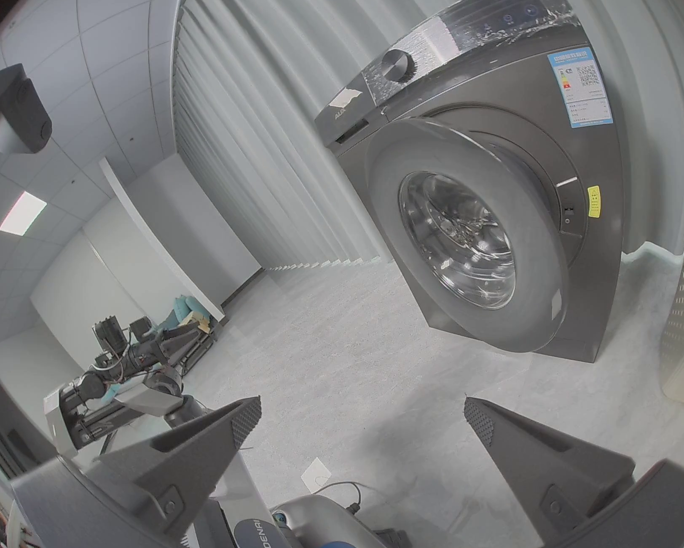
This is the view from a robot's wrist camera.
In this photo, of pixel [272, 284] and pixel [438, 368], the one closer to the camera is pixel [438, 368].
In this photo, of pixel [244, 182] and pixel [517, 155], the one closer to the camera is pixel [517, 155].
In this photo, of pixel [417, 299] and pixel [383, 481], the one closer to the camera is pixel [383, 481].
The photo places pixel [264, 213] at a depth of 235.5 cm.
